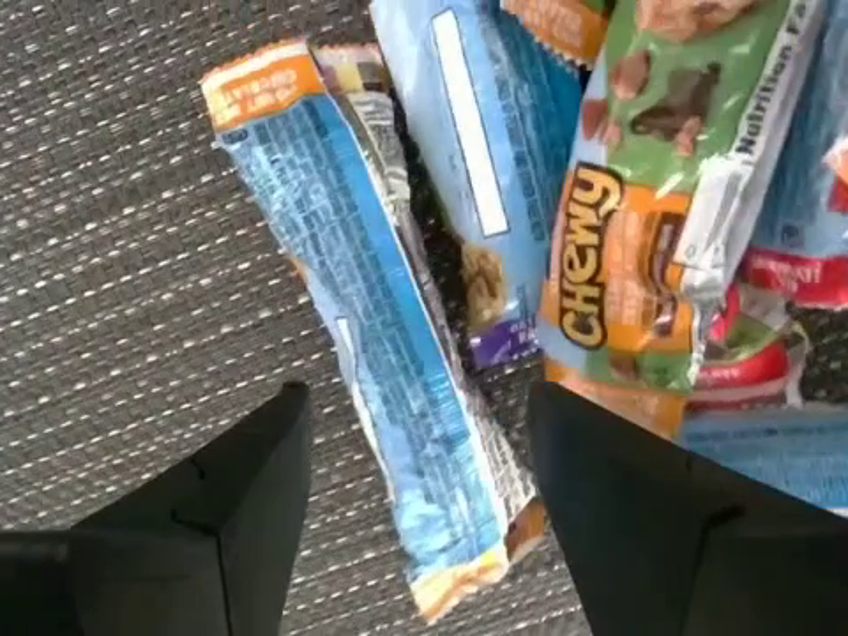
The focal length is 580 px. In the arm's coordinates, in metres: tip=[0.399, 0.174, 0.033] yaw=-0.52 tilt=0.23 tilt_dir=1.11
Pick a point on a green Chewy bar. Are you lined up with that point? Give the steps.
Green Chewy bar: at (665, 249)
Spot straight below the gripper: (429, 394)
Error right in the picture ≈ 0.041 m
Error up in the picture ≈ 0.031 m
Picture right, in the arm's axes = (cos(yaw), sin(yaw)) = (cos(-0.52), sin(-0.52)) = (0.868, -0.497)
Picture up, in the arm's axes = (-sin(yaw), cos(yaw)) = (0.497, 0.868)
Move = error right · picture right + error up · picture up = 0.041 · (0.868, -0.497) + 0.031 · (0.497, 0.868) = (0.051, 0.007) m
New position = tip + move = (0.399, 0.174) + (0.051, 0.007) = (0.450, 0.181) m
Length of the move = √(0.051² + 0.007²) = 0.051 m
Lined up (within 0.02 m)? 0.051 ≥ 0.02, so no
